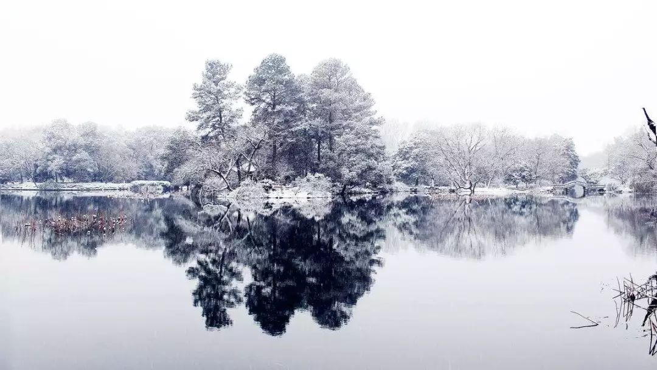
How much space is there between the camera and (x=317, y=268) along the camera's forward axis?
11.5 metres

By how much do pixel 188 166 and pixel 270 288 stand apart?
39.6m

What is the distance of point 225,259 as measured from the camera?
41.5ft

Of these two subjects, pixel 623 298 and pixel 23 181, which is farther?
pixel 23 181

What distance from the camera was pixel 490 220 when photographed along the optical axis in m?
23.2

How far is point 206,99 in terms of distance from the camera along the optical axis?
154 feet

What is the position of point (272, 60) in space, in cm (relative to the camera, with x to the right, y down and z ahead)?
(-582, -1300, 4484)

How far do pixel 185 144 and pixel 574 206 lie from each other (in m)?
40.3

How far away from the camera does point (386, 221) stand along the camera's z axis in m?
23.0

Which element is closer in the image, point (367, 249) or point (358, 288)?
point (358, 288)

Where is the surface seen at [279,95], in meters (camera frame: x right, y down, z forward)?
(-5.17, -9.40, 45.28)

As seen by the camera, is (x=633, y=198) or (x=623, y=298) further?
(x=633, y=198)

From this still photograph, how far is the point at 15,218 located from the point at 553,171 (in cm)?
7159

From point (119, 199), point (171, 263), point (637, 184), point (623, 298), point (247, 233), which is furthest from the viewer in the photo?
point (637, 184)

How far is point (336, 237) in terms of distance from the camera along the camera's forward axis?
55.8ft

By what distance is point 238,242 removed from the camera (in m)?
15.5

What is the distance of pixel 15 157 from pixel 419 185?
63.9 metres

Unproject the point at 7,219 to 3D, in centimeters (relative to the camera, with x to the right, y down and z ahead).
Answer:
(-1686, 184, 2255)

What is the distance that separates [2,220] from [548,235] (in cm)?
2647

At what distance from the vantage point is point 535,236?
17.8 meters

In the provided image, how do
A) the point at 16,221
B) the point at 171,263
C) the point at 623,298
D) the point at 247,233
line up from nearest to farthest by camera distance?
the point at 623,298 → the point at 171,263 → the point at 247,233 → the point at 16,221

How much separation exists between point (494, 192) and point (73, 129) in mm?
67909

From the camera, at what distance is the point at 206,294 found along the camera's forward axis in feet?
30.0
